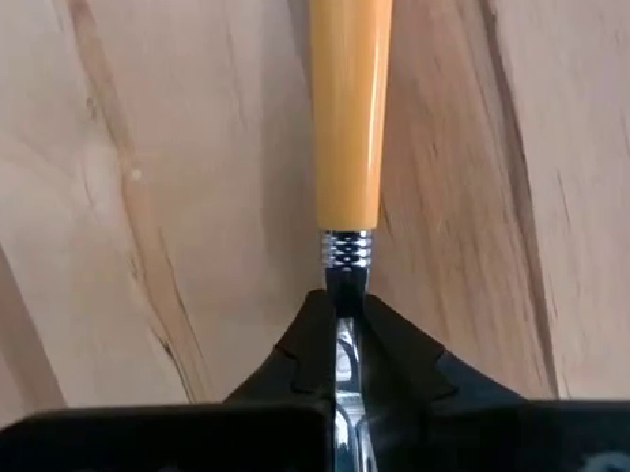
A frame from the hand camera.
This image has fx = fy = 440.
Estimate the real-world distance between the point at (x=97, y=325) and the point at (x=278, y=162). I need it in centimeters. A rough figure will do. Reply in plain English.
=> roughly 6 centimetres
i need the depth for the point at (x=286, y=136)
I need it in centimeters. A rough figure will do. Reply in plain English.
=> Its depth is about 10 centimetres.
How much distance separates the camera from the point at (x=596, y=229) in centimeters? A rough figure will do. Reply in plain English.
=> Somewhere near 10 centimetres.
